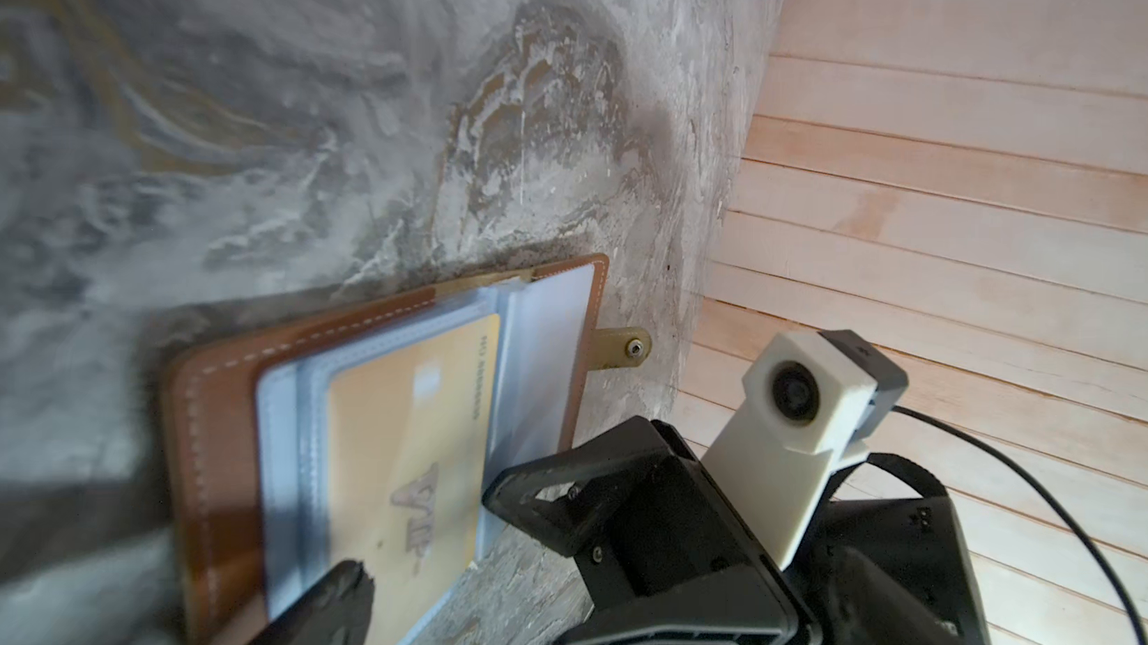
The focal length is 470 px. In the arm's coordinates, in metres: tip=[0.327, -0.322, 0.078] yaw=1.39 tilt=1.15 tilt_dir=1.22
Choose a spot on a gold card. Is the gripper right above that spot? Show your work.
Gold card: at (408, 405)
Spot straight below the gripper: (388, 485)
Error right in the picture ≈ 0.010 m
Error up in the picture ≈ 0.015 m
Picture right, in the arm's axes = (cos(yaw), sin(yaw)) = (cos(1.39), sin(1.39)) = (0.180, 0.984)
Picture up, in the arm's axes = (-sin(yaw), cos(yaw)) = (-0.984, 0.180)
Move = error right × picture right + error up × picture up = 0.010 × (0.180, 0.984) + 0.015 × (-0.984, 0.180) = (-0.013, 0.013) m
Goal = tip + move = (0.327, -0.322) + (-0.013, 0.013) = (0.314, -0.309) m
Length of the move = √((-0.013)² + 0.013²) = 0.018 m
Lined up (within 0.02 m)? 0.018 < 0.02, so yes
